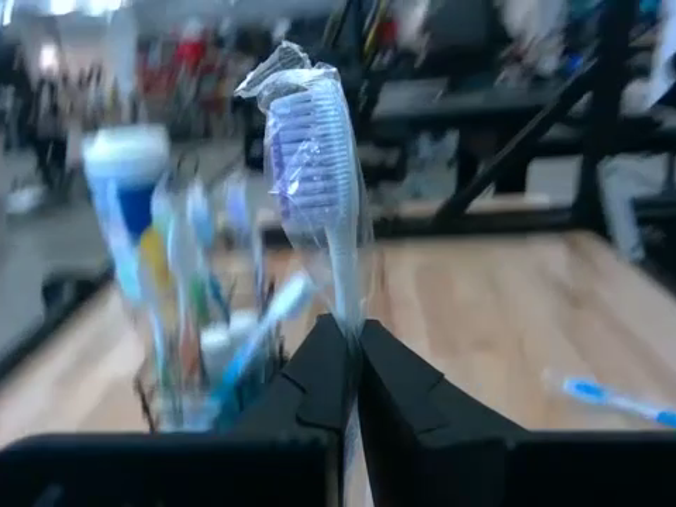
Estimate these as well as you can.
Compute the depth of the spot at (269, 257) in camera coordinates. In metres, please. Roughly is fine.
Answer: 0.65 metres
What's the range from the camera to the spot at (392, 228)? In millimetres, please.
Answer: 679 millimetres
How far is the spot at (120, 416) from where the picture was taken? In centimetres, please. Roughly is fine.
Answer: 37 centimetres
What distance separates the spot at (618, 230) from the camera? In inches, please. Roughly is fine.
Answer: 24 inches
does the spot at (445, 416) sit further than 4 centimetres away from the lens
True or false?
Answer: true
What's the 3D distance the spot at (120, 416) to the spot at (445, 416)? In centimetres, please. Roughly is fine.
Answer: 39 centimetres
